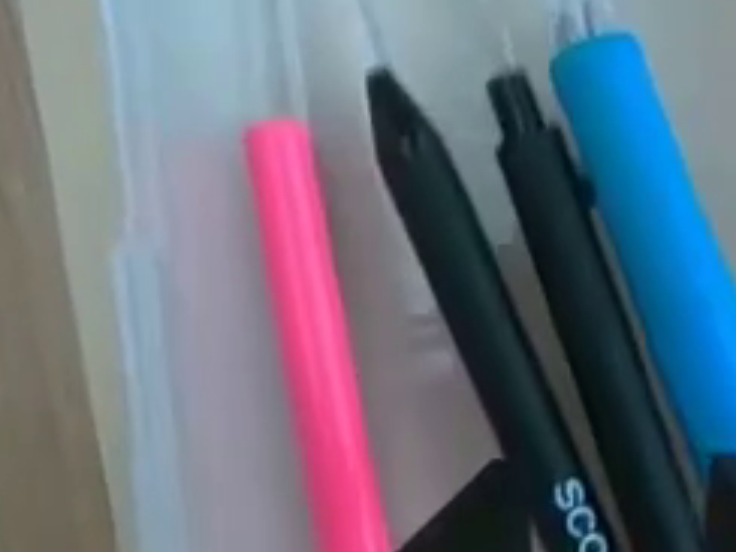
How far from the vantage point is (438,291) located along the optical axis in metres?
0.137

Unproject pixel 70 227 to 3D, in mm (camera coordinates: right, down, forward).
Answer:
(-44, -7, 155)

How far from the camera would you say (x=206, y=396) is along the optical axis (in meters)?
0.151

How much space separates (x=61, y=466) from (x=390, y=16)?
0.083 metres

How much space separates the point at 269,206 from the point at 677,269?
2.26 inches

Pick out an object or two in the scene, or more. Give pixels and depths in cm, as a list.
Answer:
- pink pen (312, 342): 13.9 cm
- blue pen (680, 236): 12.7 cm

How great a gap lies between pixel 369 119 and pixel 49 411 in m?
0.065

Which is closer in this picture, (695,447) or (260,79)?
(695,447)

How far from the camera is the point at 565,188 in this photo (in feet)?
0.438

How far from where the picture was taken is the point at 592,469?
134mm

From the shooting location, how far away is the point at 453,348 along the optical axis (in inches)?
5.70

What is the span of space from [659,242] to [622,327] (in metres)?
0.013

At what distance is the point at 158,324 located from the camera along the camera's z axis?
0.152 metres

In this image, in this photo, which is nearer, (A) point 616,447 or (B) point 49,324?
(A) point 616,447

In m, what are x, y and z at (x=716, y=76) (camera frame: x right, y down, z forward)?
(0.052, -0.030, 0.140)

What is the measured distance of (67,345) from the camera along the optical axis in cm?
15.4

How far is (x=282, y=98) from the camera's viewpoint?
5.92 inches

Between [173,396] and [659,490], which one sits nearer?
[659,490]
